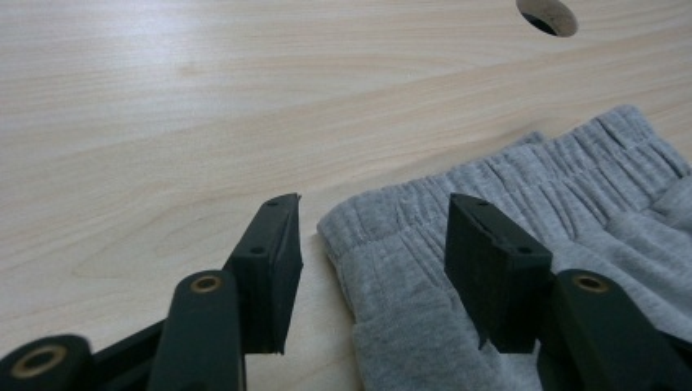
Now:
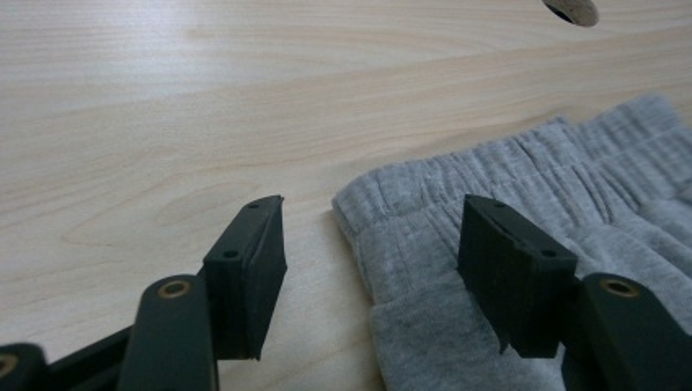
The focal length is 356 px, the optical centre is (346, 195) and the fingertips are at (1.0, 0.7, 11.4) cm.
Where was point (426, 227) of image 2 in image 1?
[401, 250]
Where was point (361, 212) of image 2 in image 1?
[341, 238]
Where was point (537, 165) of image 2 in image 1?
[506, 186]
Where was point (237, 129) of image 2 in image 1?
[228, 161]
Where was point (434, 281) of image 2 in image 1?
[408, 300]
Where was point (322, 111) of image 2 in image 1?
[308, 138]
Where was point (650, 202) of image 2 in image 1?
[618, 216]
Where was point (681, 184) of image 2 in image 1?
[654, 195]
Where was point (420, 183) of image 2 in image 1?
[396, 208]
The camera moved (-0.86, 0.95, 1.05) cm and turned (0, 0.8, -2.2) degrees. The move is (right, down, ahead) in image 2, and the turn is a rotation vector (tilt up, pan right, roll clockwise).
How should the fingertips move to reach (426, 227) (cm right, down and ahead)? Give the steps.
In image 1: (401, 250)
Lens distortion: small
With the camera's turn undone = (401, 250) rotated by (0, -0.8, 2.2) degrees = (394, 252)
Shift in x = 394 - 426 = -32 px
Pixels from centre = 394 - 346 = 48 px
Depth = (focal length · move right - pixels from centre · move ahead) / shift = (356 · (-0.86) - 48 · 1.05) / (-32) = (-306.16 - 50.4) / (-32) = -356.56 / (-32) = 11.1 cm
Right of the camera = (x - centre x) · depth / focal length = (426 - 346) · 11.1 / 356 = 2.5 cm
Down from the camera = (y - centre y) · depth / focal length = (227 - 195) · 11.1 / 356 = 1.0 cm
From the fingertips = (right, down, depth) - fingertips = (2.5, 1.0, 11.1) - (1.0, 0.7, 11.4) = (1.5, 0.3, -0.3) cm
Would closing now pinch that exact spot? yes
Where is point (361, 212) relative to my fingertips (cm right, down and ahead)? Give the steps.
In image 1: (341, 238)
Lens distortion: small
With the camera's turn undone = (341, 238) rotated by (0, -0.8, 2.2) degrees = (334, 238)
Shift in x = 334 - 361 = -27 px
Pixels from centre = 334 - 346 = -12 px
Depth = (focal length · move right - pixels from centre · move ahead) / shift = (356 · (-0.86) - (-12) · 1.05) / (-27) = (-306.16 - (-12.6)) / (-27) = -293.56 / (-27) = 10.9 cm
Right of the camera = (x - centre x) · depth / focal length = (361 - 346) · 10.9 / 356 = 0.5 cm
Down from the camera = (y - centre y) · depth / focal length = (212 - 195) · 10.9 / 356 = 0.5 cm
From the fingertips = (right, down, depth) - fingertips = (0.5, 0.5, 10.9) - (1.0, 0.7, 11.4) = (-0.5, -0.2, -0.5) cm
Would closing now pinch that exact spot? yes
